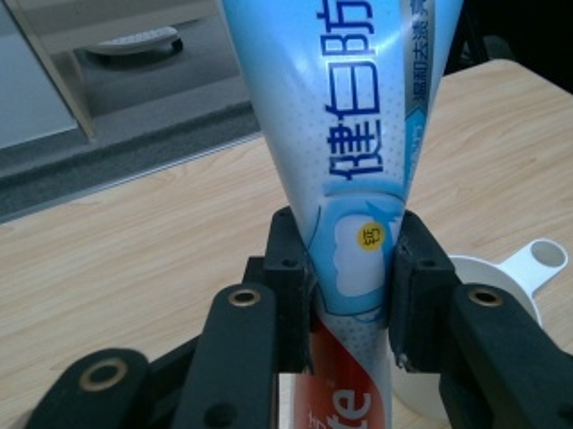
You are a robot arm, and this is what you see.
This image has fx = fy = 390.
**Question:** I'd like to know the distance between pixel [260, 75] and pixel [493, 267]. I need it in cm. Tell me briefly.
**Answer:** 20.7 cm

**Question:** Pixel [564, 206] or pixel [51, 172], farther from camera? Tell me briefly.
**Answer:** Pixel [51, 172], by depth.

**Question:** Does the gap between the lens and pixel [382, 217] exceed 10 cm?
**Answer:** no

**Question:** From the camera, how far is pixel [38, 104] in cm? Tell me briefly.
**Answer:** 128.8 cm.

